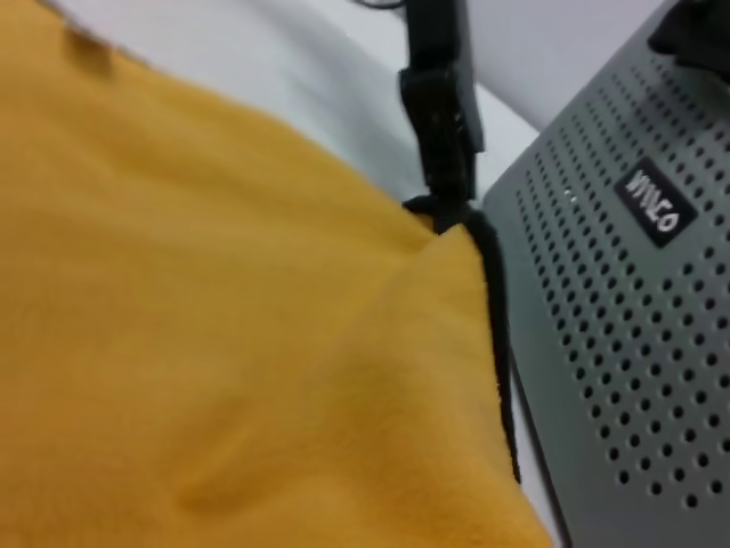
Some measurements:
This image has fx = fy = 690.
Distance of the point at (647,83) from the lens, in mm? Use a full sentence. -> The camera sees the point at (647,83) at a depth of 352 millimetres.
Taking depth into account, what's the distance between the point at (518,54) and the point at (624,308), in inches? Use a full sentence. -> Taking depth into account, the point at (518,54) and the point at (624,308) are 21.3 inches apart.
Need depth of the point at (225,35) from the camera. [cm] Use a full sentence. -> Along the camera's viewing axis, the point at (225,35) is 43.8 centimetres out.
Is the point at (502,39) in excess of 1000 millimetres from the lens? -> No
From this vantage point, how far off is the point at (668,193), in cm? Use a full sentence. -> The distance from the camera to the point at (668,193) is 30.2 centimetres.
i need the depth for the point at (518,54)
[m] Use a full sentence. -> The point at (518,54) has a depth from the camera of 0.769 metres.
